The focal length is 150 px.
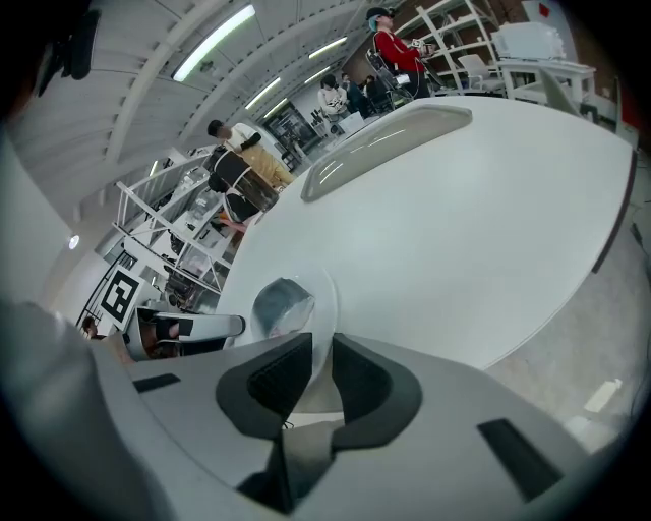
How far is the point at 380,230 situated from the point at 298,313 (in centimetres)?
11.5

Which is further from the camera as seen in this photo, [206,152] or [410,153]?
[206,152]

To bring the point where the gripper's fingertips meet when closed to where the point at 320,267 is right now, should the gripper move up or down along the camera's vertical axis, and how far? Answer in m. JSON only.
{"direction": "up", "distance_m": 0.043}

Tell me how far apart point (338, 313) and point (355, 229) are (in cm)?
9.6

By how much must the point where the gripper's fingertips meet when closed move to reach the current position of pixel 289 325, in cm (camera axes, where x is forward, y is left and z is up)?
(3.0, 2.6, -1.0)

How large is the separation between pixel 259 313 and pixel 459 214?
21.0 cm

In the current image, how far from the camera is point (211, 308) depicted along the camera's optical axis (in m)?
2.40

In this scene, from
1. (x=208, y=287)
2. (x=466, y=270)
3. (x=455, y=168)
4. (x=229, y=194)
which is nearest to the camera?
(x=466, y=270)

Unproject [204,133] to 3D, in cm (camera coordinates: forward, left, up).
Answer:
(276.7, 317.4, 329.6)

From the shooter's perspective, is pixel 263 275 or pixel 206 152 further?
pixel 206 152

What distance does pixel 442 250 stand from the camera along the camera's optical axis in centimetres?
10.1

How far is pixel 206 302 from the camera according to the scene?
271.4 centimetres

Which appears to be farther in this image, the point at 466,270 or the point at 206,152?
the point at 206,152

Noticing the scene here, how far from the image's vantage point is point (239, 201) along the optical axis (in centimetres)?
133.1

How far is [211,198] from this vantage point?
72.66 inches

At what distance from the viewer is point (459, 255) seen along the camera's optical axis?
9.1 centimetres

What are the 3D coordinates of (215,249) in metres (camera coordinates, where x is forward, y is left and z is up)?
(1.569, 1.275, 0.094)

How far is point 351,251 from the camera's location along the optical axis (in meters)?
0.16

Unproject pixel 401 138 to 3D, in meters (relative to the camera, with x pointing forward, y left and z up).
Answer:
(0.226, -0.143, 0.222)

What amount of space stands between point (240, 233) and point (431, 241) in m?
2.19

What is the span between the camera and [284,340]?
92mm

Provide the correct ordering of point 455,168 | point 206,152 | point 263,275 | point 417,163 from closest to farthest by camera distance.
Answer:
point 455,168, point 417,163, point 263,275, point 206,152

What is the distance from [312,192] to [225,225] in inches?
79.15

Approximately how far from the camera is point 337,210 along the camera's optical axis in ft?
0.73

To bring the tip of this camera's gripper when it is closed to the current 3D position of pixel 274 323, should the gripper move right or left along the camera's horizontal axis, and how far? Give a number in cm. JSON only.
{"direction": "left", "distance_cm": 4.3}

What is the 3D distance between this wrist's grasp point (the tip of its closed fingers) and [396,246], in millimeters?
98

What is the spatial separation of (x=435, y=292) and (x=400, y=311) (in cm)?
2.8
